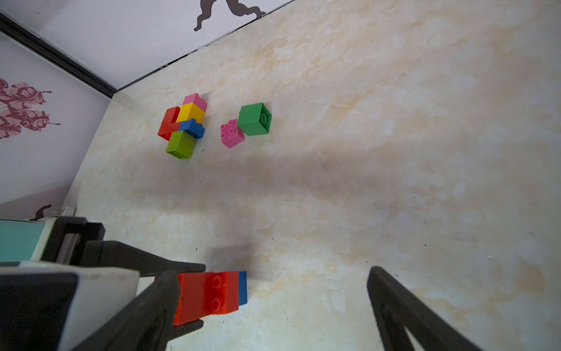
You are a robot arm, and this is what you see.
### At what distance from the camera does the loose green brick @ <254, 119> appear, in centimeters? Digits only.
28.2

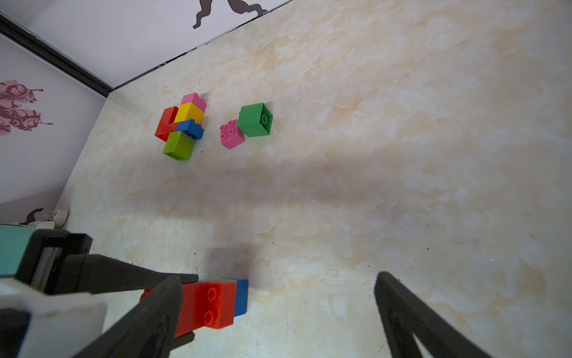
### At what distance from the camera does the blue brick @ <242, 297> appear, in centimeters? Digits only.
22.0

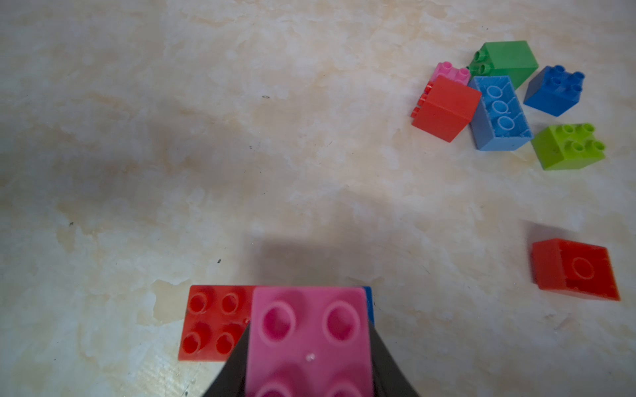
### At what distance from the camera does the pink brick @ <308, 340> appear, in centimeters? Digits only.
5.9

